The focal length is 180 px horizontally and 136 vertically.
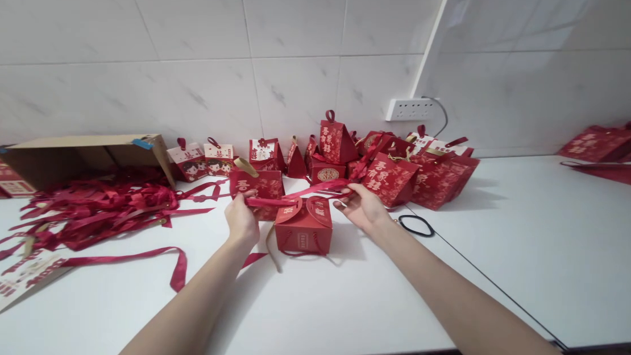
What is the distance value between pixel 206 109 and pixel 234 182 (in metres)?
0.372

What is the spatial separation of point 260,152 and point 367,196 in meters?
0.403

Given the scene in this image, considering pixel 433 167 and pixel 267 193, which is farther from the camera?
pixel 433 167

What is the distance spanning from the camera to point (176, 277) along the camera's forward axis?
0.266 m

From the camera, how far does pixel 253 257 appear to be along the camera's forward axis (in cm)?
31.2

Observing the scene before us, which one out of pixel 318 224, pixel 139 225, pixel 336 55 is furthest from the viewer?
pixel 336 55

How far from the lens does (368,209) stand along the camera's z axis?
0.978 ft

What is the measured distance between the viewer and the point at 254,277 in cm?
27.9

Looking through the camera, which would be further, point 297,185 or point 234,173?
point 297,185

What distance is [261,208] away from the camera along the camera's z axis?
1.141 ft

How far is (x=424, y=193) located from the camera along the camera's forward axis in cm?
47.1

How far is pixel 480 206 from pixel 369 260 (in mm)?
346

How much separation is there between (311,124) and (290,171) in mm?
221

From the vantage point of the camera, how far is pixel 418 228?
39.7 cm

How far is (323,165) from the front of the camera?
0.513 meters

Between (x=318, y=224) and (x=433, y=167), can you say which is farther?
(x=433, y=167)

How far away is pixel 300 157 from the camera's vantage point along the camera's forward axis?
0.552 meters

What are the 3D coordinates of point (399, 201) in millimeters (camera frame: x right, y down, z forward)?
(195, 74, 460)

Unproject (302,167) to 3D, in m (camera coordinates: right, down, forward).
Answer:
(-0.043, -0.045, 0.575)

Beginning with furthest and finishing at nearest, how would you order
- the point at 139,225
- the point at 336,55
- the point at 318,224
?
the point at 336,55, the point at 139,225, the point at 318,224

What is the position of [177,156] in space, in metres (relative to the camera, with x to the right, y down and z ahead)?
(-0.422, -0.084, 0.493)

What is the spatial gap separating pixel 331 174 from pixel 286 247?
0.284 metres

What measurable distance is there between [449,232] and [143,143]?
2.379 feet
